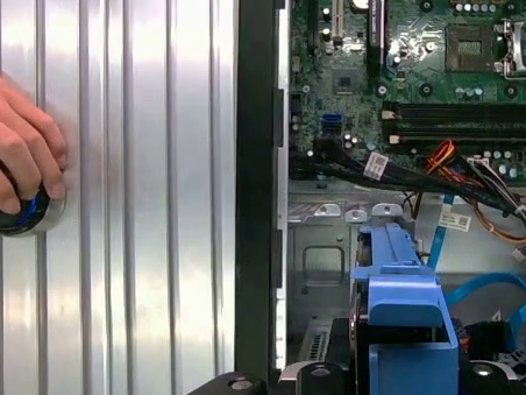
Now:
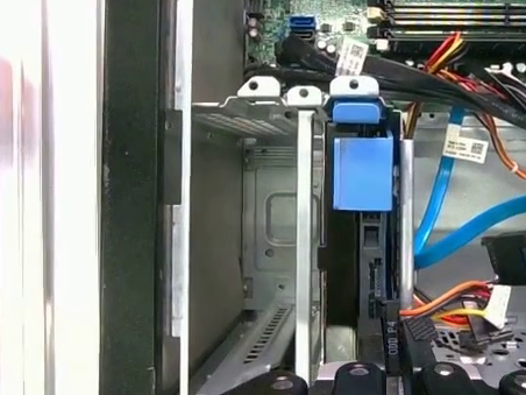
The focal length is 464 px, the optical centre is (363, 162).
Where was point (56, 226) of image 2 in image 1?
[136, 271]
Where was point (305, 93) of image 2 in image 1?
[356, 214]
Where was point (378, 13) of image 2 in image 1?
[391, 115]
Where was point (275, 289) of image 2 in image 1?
[309, 319]
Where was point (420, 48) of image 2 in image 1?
[422, 143]
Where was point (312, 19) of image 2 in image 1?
[340, 116]
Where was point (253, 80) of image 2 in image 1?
[323, 205]
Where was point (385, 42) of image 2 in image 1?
[396, 138]
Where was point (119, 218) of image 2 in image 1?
[246, 298]
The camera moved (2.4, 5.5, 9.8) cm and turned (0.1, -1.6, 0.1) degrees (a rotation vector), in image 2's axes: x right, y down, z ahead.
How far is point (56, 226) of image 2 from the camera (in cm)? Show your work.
In image 1: (136, 271)
Lens distortion: small
With the camera's turn undone = (136, 271) rotated by (-0.1, 1.6, -0.1) degrees = (152, 271)
Disparity in x = 152 - 56 = 96 px
Pixels from centre = 152 - 363 = -211 px
Depth = (focal length × move right - pixels from centre × move ahead) / disparity = (464 × 2.4 - (-211) × 9.8) / 96 = (1113.6 - (-2067.8)) / 96 = 3181.4 / 96 = 33.1 cm
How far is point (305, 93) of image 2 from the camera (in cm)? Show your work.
In image 1: (356, 214)
Lens distortion: small
With the camera's turn undone = (356, 214) rotated by (-0.1, 1.6, -0.1) degrees = (369, 215)
Disparity in y = 215 - 93 = 122 px
Pixels from centre = 215 - 162 = 53 px
Depth = (focal length × move down - pixels from centre × move ahead) / disparity = (464 × 5.5 - 53 × 9.8) / 122 = (2552 - 519.4) / 122 = 2032.6 / 122 = 16.7 cm
